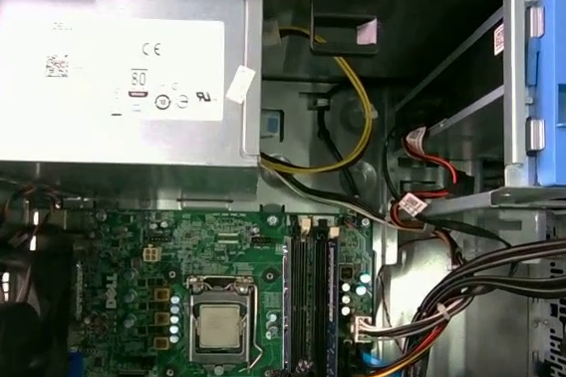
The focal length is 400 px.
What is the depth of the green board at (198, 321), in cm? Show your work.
Actual span: about 15.8 cm
Opposite edges: (75, 319), (281, 323)
Span in the image = sqrt((281 - 75)^2 + (323 - 319)^2) = 206 px
Depth = focal length * actual span / span in the image = 400 * 15.8 / 206 = 30.7 cm
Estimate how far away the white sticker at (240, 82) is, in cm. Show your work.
Actual span: about 1.6 cm
Opposite edges: (233, 101), (247, 67)
Span in the image = sqrt((247 - 233)^2 + (101 - 67)^2) = 37 px
Depth = focal length * actual span / span in the image = 400 * 1.6 / 37 = 17.3 cm
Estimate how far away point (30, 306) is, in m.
0.21
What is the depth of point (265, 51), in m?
0.27
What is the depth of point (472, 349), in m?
0.33
